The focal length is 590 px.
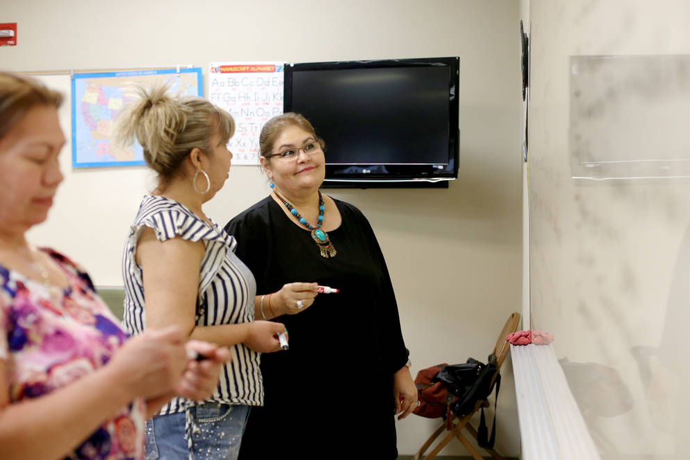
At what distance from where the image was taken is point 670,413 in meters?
0.55

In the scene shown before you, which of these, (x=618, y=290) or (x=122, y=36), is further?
(x=122, y=36)

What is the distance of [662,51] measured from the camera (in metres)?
0.55

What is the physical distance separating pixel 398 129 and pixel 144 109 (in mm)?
1773

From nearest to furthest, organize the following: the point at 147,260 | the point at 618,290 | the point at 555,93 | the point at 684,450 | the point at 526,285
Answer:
1. the point at 684,450
2. the point at 618,290
3. the point at 147,260
4. the point at 555,93
5. the point at 526,285

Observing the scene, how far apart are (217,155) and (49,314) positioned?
71 cm

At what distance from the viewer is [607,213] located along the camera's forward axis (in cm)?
79

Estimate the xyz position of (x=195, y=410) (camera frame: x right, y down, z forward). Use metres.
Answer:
(-0.31, 0.37, 1.23)

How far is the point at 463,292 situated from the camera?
312 centimetres

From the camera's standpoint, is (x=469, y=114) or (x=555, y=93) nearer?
(x=555, y=93)

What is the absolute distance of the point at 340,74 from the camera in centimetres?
289

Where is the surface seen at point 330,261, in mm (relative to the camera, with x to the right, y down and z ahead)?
(-44, 93, 1748)

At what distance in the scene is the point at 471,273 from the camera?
122 inches

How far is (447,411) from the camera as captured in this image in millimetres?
2886

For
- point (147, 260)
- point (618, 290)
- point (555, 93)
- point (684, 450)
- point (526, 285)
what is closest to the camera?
point (684, 450)

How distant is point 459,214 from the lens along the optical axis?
3.11 meters

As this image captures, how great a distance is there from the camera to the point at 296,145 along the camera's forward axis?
1.84 m

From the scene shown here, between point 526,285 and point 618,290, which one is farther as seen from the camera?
point 526,285

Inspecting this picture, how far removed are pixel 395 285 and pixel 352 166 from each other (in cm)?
70

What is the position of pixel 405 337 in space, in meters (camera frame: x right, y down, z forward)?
(0.32, 0.57, 3.17)

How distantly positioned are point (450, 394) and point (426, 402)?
0.13 meters

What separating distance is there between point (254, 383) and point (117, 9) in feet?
9.12

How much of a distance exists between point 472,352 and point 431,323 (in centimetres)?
26
